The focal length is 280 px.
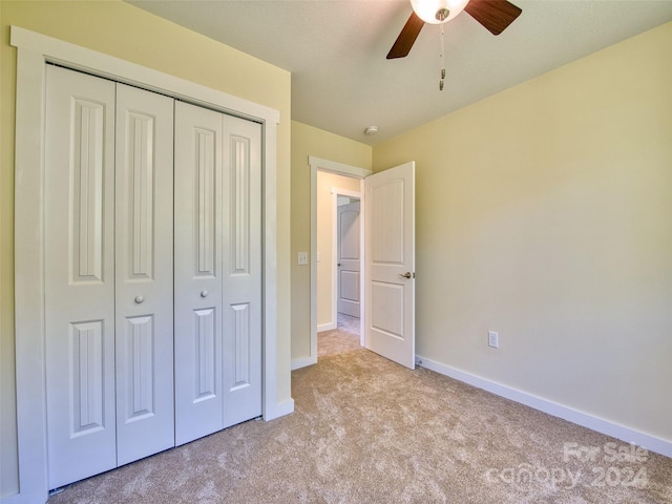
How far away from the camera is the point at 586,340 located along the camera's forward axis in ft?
5.89

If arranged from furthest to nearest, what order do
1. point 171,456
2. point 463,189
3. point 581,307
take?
point 463,189 > point 581,307 > point 171,456

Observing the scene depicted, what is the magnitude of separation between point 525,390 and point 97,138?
10.3 ft

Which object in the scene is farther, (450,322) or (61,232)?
(450,322)

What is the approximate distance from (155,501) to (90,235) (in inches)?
50.1

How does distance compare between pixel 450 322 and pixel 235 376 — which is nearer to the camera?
pixel 235 376

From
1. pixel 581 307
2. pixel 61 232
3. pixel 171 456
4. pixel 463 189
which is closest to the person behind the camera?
pixel 61 232

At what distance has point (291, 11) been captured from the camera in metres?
1.44

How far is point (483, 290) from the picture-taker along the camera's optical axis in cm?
232

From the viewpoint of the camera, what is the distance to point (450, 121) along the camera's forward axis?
8.35 feet

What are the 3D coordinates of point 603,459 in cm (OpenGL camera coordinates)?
(145, -113, -150)

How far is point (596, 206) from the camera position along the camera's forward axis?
1754 millimetres

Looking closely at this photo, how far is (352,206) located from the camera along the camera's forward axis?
5.04 metres

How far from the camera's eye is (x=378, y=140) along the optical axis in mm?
3170

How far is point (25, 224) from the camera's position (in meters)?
1.20

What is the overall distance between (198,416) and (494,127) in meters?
2.96

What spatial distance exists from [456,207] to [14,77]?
112 inches

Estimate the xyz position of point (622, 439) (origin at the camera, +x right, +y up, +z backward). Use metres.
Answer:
(1.70, -1.12, -1.64)

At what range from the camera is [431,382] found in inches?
94.7

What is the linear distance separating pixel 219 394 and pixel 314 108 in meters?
2.35

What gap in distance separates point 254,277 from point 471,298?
5.99 feet

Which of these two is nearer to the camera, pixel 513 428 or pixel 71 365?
pixel 71 365

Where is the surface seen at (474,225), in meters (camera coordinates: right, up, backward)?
(1.19, 0.23, -2.38)
